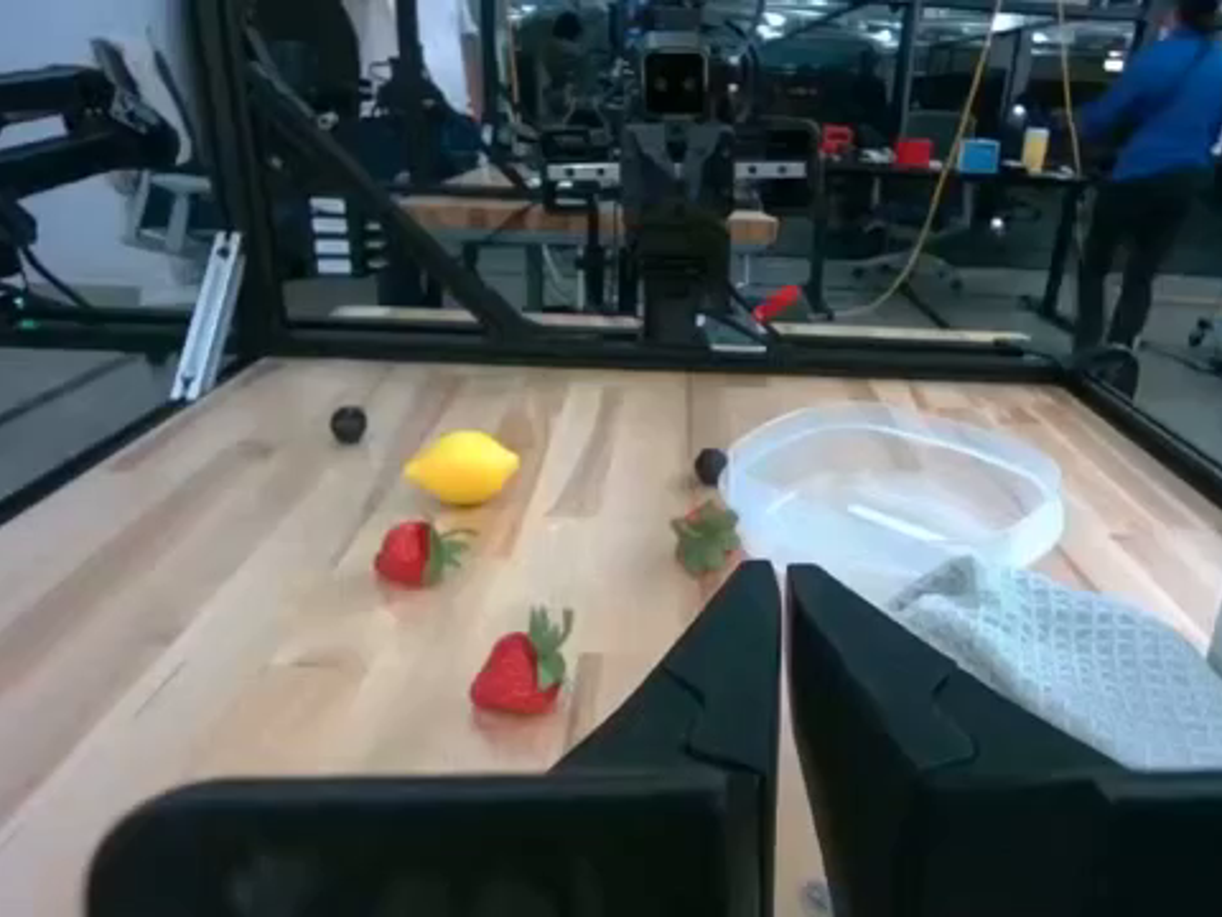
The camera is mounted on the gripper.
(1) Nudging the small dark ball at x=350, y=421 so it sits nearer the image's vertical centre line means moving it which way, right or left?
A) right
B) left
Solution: A
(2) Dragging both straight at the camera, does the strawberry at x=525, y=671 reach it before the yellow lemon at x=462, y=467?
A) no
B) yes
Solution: B
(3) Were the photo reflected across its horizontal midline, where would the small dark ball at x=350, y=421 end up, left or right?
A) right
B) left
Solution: B
